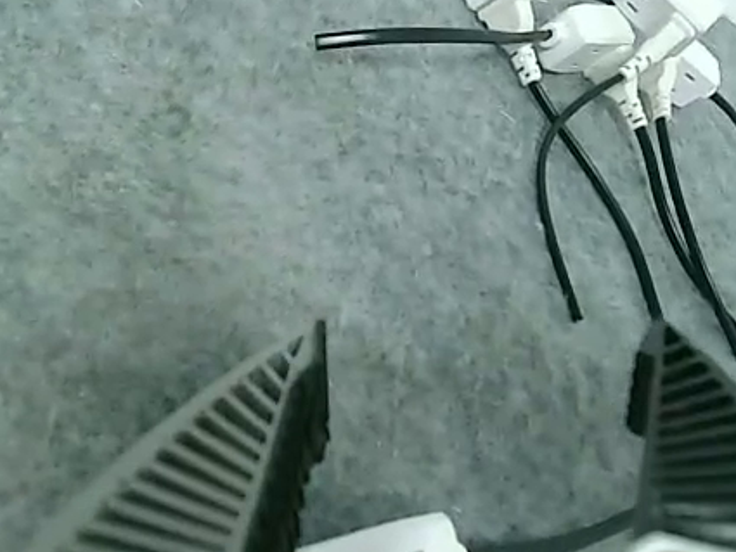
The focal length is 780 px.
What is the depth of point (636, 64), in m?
0.363
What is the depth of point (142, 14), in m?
0.236
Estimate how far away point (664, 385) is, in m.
0.100
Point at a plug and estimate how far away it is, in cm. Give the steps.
Position in the image: (591, 42)
Edges: (579, 71), (596, 4)
Size in the image = √((596 - 579)² + (71 - 4)²) = 69 px
True size ≈ 3.2 cm
Depth = focal length × true size / size in the image = 780 × 3.2 / 69 = 36.2 cm
